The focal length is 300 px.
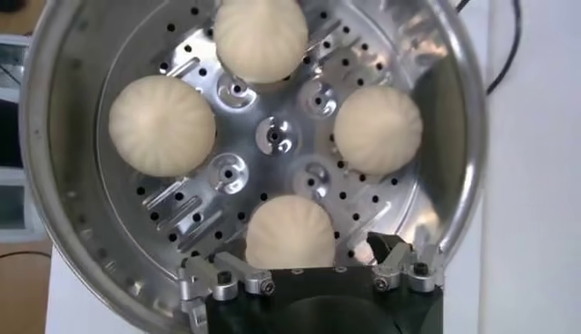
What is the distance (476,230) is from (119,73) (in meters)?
0.51

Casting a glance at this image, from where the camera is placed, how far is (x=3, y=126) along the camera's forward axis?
0.71 metres

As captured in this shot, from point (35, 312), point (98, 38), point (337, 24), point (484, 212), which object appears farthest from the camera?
point (35, 312)

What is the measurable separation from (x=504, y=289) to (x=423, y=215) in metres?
0.34

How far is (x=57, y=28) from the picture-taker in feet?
0.56

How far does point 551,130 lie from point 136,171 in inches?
23.50

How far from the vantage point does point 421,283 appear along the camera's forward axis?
14.5cm

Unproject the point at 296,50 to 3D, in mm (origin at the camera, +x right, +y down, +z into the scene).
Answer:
(3, -97, 236)

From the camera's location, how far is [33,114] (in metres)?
0.17

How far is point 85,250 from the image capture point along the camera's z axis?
173 millimetres

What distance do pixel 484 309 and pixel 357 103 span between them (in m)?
0.41

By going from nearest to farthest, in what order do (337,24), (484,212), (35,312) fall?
(337,24) < (484,212) < (35,312)

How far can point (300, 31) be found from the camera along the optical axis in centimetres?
23.3

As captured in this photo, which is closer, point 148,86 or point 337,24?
point 148,86

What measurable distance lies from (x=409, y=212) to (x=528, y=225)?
1.136ft

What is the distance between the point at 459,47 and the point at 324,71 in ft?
0.36

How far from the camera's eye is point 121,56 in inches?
9.42

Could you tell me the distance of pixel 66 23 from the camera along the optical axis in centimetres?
17.5

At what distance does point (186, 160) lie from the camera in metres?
0.23

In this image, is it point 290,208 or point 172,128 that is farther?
point 290,208

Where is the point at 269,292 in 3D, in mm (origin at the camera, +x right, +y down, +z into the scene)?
(-11, 57, 143)

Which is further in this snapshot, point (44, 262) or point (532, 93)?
point (44, 262)

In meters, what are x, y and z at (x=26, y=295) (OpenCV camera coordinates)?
(-0.879, 0.404, 0.978)
